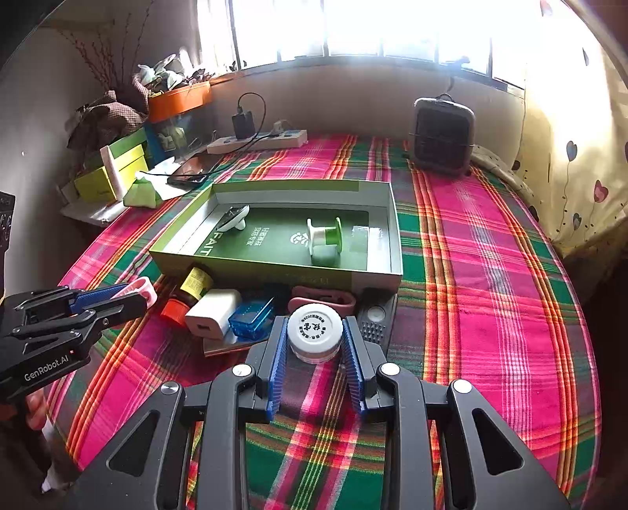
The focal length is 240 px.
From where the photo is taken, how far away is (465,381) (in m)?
0.06

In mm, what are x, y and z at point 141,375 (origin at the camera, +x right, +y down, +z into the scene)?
(-144, 94, 149)

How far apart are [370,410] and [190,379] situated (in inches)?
5.69

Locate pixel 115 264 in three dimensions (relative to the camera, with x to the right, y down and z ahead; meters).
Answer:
(-0.278, 0.002, 0.258)

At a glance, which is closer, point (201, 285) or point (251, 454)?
point (251, 454)

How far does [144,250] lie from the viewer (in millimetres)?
272

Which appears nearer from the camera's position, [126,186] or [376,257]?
[376,257]

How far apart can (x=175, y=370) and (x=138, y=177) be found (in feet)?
1.16

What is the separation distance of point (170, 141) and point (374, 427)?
31.01 inches

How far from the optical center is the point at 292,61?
0.47m

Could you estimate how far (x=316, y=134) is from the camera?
563mm

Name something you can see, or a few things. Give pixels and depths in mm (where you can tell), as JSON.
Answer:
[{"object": "small white-capped jar", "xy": [314, 331], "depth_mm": 109}, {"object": "pink case", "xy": [323, 299]}, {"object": "red cap", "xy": [174, 312], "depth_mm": 163}, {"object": "dark remote", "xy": [375, 319], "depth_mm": 155}]

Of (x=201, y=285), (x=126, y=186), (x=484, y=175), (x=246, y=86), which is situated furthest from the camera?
(x=246, y=86)

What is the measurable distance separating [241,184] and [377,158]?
0.873 feet

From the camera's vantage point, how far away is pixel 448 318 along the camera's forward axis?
170 millimetres

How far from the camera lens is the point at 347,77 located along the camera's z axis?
0.46 meters

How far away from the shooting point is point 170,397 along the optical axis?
0.06 meters

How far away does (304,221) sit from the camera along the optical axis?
0.27m
